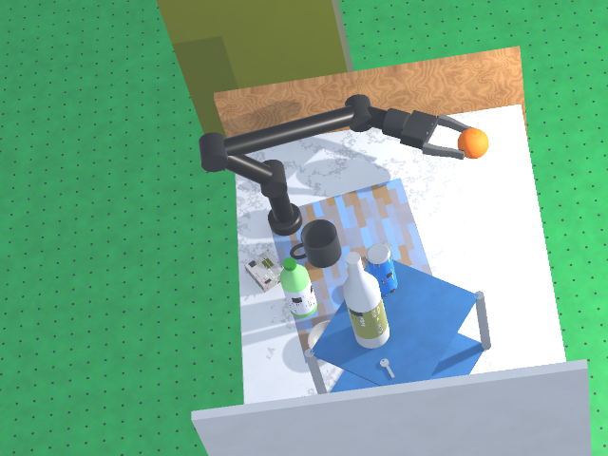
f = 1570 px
**How much distance separates the camera from the can at (382, 268)? [m] Roughly is fine.**
3.4

**Depth to the bottle at (297, 289), please. [m] Roughly is fine.**
3.6

**Which has the larger depth value, the box at (265, 270) or the surface at (268, 76)?**
surface at (268, 76)

**8 metres — is the mug at (319, 244) closer than that to the camera?**
Yes.

**Estimate the camera's range to the surface at (299, 245). [m] Roughly is fine.**
3.8

**Quick check: how far is the box at (265, 270) from the surface at (225, 194)? [m] Roughly is fine.**
1.2

**For the surface at (228, 235) and the surface at (329, 224), whose distance to the camera is larger?**
surface at (228, 235)

